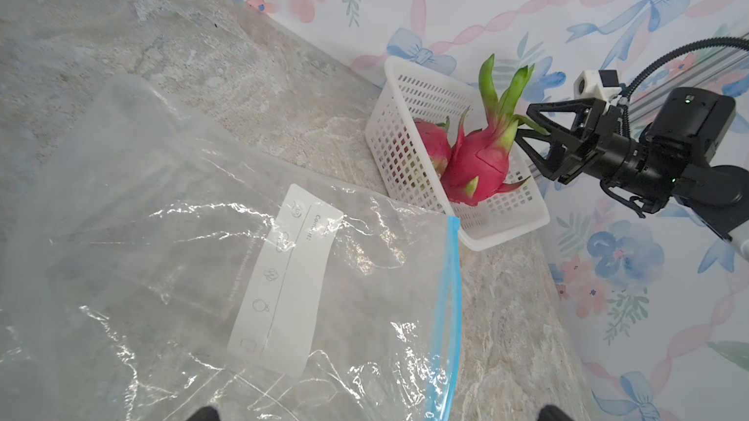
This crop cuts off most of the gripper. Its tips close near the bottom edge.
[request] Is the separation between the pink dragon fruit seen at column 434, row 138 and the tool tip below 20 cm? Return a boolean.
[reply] false
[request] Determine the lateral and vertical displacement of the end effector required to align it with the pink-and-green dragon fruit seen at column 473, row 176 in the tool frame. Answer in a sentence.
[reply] To line the gripper up with the pink-and-green dragon fruit seen at column 473, row 176 in its own frame, it should move 12.8 cm to the right and 5.4 cm down.
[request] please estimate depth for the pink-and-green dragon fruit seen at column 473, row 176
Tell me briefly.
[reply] About 45.4 cm.
